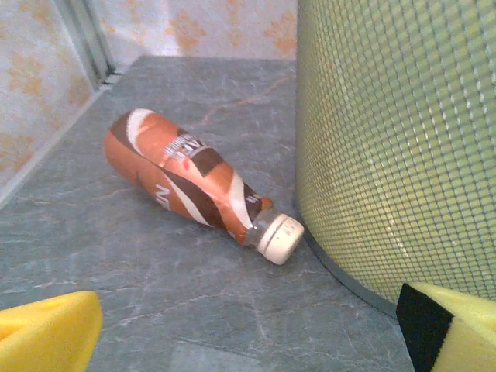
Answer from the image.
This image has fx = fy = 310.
1. What is the lateral distance, with direction, from the gripper tips to the brown-labelled bottle at (194, 182)? Round it. Write numbers in words.
Four centimetres left
2. Along the approach direction, how far must the gripper still advance to reach the brown-labelled bottle at (194, 182)? Round it. Write numbers in words.
Twelve centimetres
